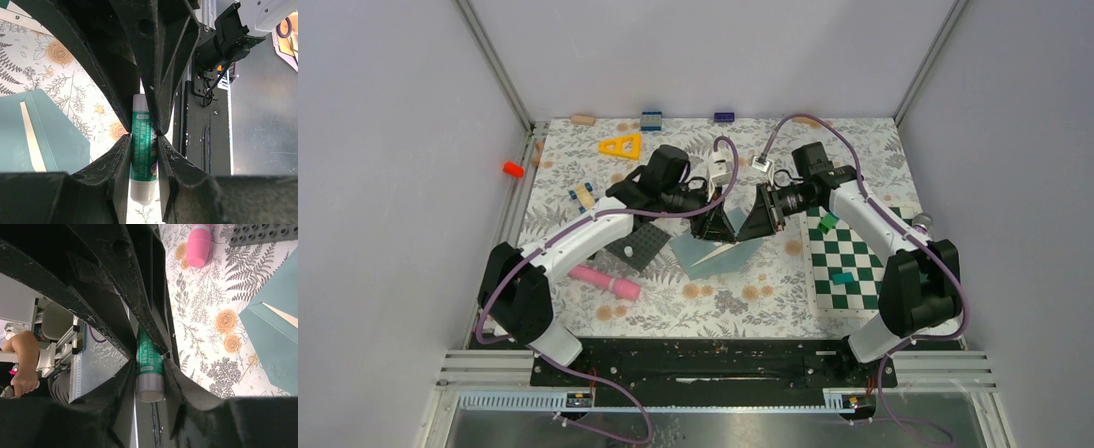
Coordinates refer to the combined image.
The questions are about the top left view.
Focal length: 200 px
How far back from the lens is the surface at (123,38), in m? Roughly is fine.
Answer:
0.14 m
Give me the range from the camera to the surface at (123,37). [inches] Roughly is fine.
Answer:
5 in
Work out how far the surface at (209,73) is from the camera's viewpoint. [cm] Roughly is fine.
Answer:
47 cm
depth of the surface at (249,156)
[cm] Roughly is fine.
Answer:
48 cm
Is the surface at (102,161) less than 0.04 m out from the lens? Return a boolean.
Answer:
False
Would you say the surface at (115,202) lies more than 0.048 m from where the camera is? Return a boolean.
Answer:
True
